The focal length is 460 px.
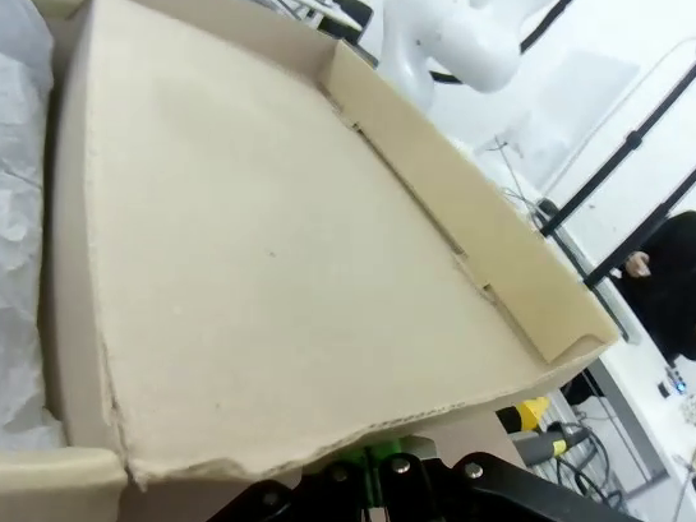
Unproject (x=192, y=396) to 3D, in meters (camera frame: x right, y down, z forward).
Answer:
(-0.036, 0.031, 0.100)

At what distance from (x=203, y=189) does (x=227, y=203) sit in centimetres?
1.0

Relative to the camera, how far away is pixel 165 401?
0.310 feet

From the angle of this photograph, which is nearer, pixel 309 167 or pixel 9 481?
pixel 9 481

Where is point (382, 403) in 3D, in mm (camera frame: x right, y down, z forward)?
(10, 42, 131)

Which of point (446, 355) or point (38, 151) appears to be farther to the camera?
point (38, 151)

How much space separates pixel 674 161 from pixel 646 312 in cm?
106.6

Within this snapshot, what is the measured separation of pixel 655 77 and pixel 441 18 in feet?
5.637

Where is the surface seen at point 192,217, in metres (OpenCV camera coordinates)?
(-0.051, -0.014, 0.147)

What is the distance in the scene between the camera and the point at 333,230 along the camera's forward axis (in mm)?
199

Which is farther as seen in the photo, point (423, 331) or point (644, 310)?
point (644, 310)

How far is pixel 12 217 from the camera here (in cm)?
16.2

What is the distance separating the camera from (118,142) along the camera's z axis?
0.494 feet

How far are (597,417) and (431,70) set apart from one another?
80.9cm

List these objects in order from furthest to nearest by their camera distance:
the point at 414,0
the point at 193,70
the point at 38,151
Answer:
1. the point at 414,0
2. the point at 193,70
3. the point at 38,151

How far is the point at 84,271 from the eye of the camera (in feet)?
0.369

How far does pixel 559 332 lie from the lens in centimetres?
22.7

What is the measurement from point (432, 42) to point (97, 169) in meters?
0.674

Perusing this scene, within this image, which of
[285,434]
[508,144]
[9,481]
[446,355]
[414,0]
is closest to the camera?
[9,481]

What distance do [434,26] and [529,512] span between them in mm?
732

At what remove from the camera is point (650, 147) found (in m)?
1.921

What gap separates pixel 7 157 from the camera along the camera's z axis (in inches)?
6.88

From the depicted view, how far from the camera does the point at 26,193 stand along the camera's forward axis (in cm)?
18.0
